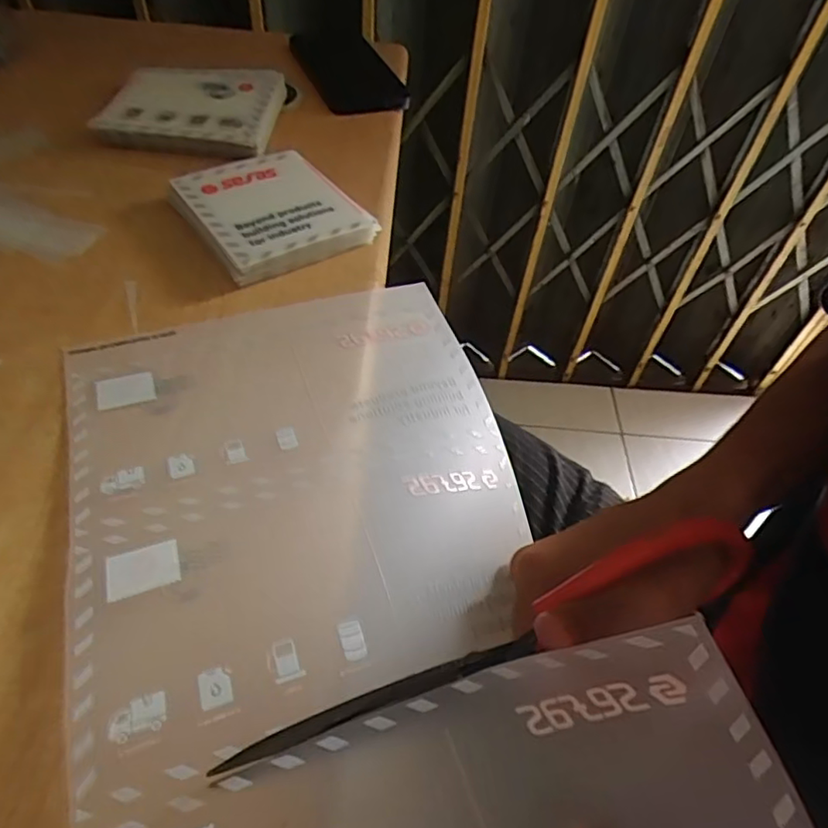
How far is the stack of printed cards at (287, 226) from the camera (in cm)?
40.2
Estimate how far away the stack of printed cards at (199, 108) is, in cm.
47.0
